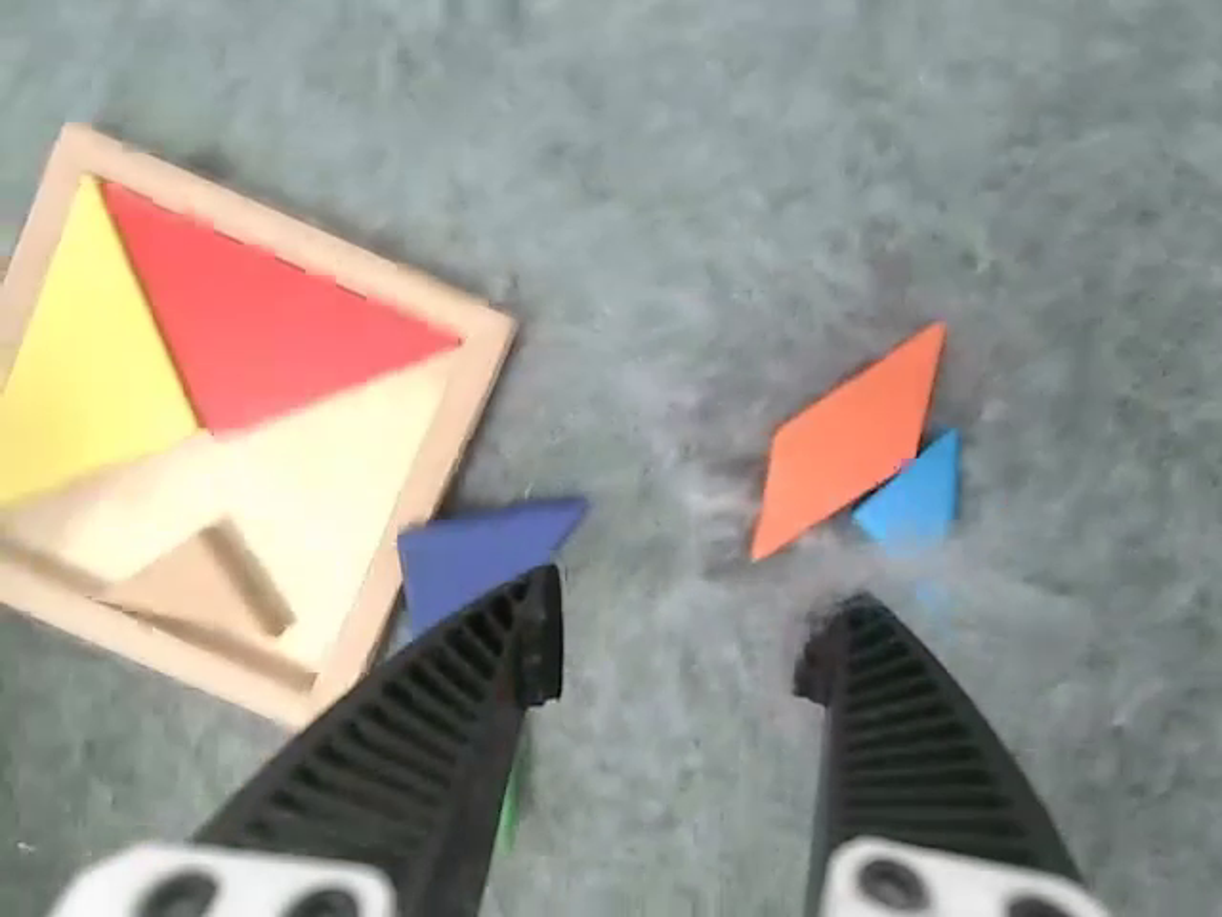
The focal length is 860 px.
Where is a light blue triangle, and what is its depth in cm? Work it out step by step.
Pixel: (913, 493)
Edge pixels: (876, 541), (961, 467)
Size in the image = sqrt((961 - 876)^2 + (541 - 467)^2) = 113 px
True size: about 2.9 cm
Distance from the camera = focal length * true size / size in the image = 860 * 2.9 / 113 = 22.1 cm
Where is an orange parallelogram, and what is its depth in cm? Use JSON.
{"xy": [852, 440], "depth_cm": 21.9}
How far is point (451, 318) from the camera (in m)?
0.22
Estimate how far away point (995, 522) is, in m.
0.23
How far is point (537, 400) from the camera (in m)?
0.23
